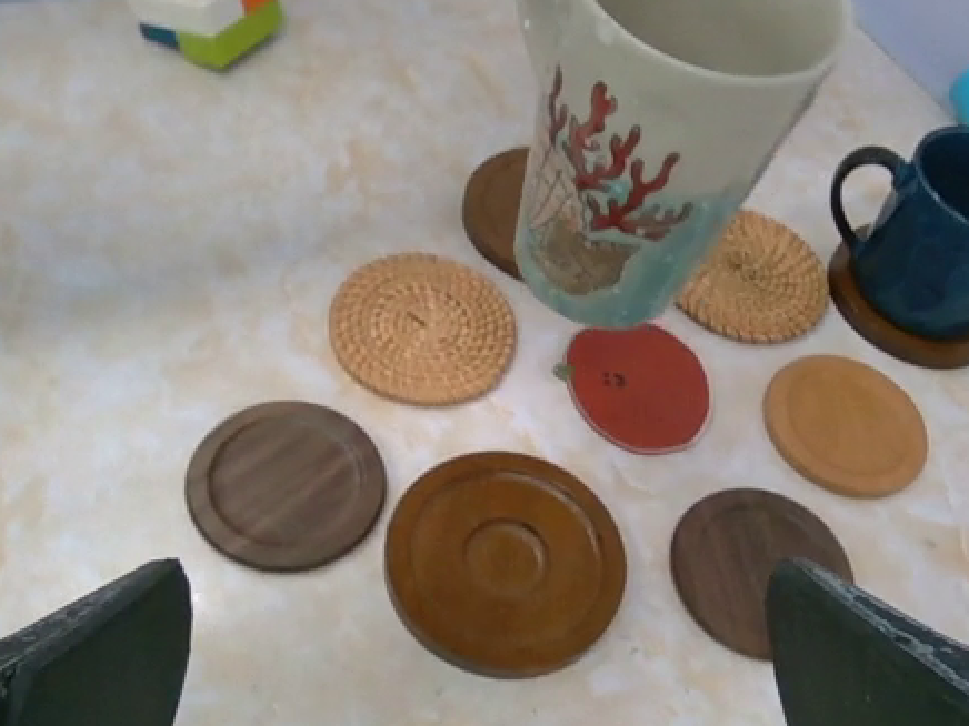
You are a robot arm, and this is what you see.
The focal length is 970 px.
How far to the left or right of where the gripper is pointing is the cream mug?
To line the gripper up with the cream mug, it needs to move 0.05 metres right.

How far forward until the jaws are level with the cream mug?
Depth-wise, along the approach, the cream mug lies in front of the fingers by 0.19 metres.

Which way to the dark blue cup from the tool tip, left or right?
To grasp the dark blue cup, the jaws have to slide right.

